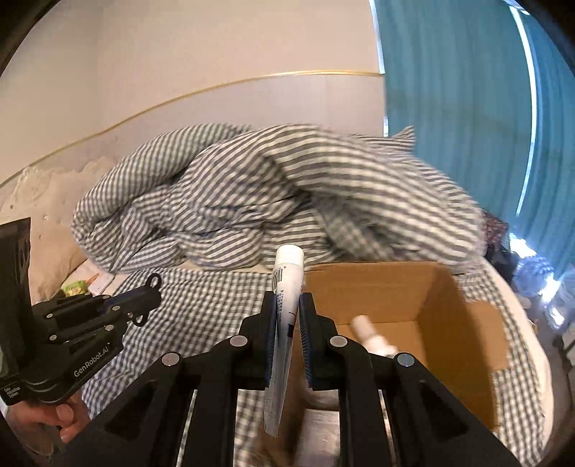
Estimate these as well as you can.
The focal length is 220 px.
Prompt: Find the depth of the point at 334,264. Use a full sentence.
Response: The point at 334,264 has a depth from the camera of 32.6cm.

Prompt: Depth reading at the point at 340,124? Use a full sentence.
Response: Along the camera's viewing axis, the point at 340,124 is 112.4cm out.

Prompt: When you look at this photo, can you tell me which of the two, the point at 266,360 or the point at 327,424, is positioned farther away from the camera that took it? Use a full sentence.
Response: For the point at 266,360 versus the point at 327,424, the deeper object is the point at 327,424.

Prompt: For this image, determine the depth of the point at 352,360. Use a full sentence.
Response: The point at 352,360 lies at roughly 6.5cm from the camera.

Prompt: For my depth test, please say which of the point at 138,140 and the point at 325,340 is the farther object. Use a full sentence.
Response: Of the point at 138,140 and the point at 325,340, the one sitting further away is the point at 138,140.

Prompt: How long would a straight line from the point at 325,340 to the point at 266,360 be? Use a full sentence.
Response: distance from the point at 325,340 to the point at 266,360 is roughly 2.4cm

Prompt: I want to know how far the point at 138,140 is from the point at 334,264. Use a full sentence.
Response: From the point at 138,140 to the point at 334,264 it is 168.1cm.

